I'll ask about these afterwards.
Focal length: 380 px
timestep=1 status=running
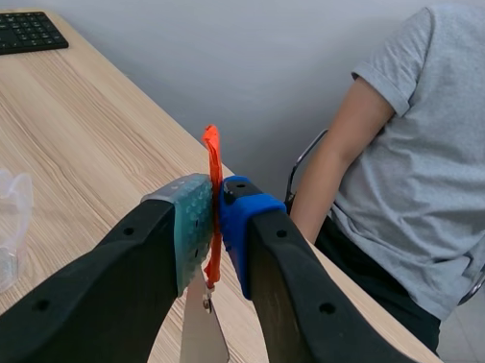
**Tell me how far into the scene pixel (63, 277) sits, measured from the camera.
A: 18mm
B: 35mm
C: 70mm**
C: 70mm

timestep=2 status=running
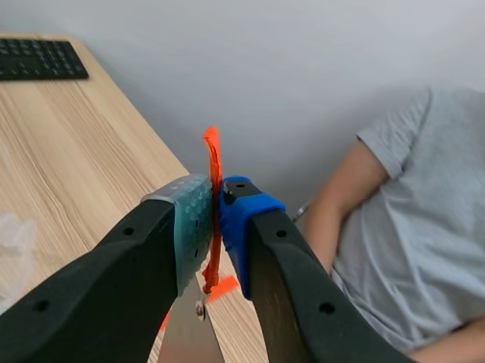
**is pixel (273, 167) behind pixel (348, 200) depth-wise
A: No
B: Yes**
B: Yes

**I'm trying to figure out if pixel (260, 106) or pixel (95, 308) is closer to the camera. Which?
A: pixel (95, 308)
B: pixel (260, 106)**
A: pixel (95, 308)

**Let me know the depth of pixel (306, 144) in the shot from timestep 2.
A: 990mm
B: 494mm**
A: 990mm

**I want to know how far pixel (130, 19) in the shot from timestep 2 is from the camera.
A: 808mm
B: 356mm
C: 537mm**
A: 808mm

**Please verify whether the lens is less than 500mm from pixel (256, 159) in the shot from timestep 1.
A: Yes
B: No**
B: No

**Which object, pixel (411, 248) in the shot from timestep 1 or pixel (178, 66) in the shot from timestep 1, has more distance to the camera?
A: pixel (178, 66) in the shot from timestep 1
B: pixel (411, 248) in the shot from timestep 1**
A: pixel (178, 66) in the shot from timestep 1

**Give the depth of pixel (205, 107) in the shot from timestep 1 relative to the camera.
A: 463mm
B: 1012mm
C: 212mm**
B: 1012mm

